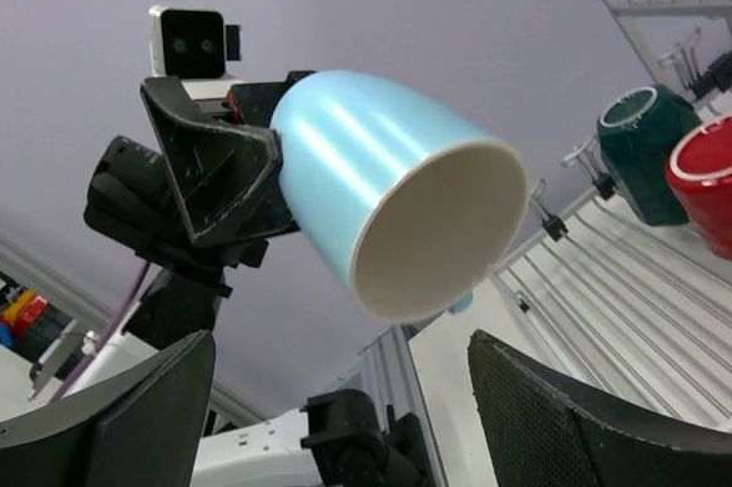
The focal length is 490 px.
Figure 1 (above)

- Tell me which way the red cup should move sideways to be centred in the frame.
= left
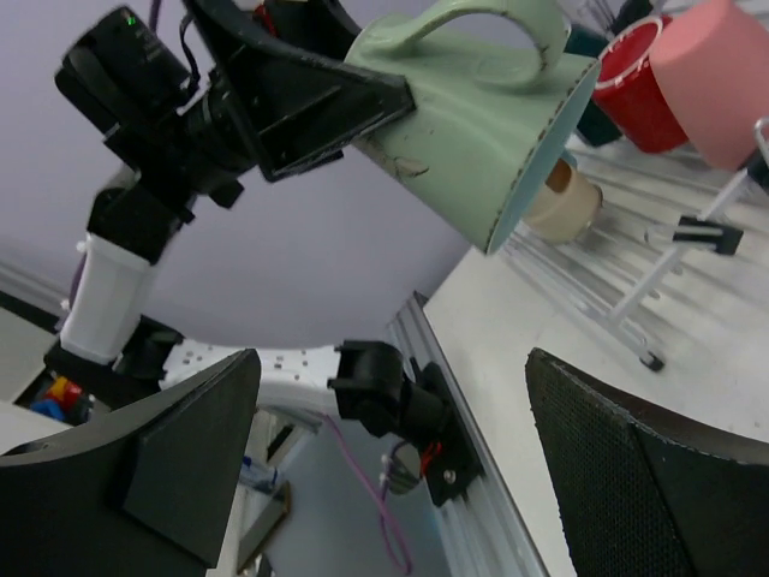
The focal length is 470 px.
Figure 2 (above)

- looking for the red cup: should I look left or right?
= right
